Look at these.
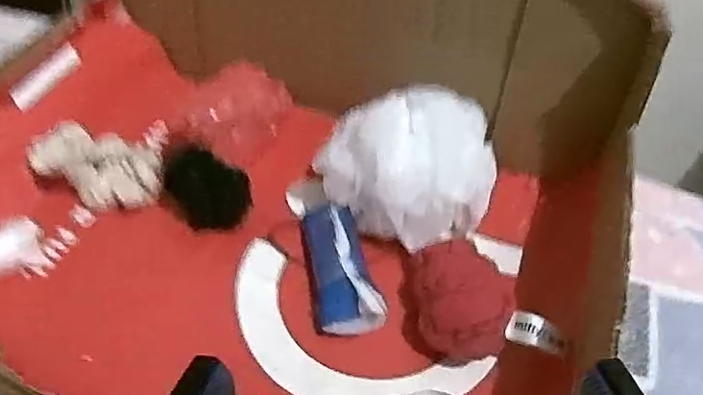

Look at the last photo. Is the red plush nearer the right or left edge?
right
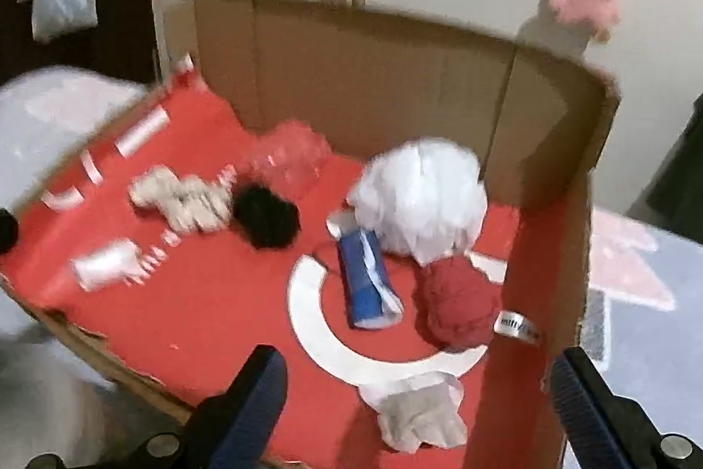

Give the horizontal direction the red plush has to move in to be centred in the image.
left
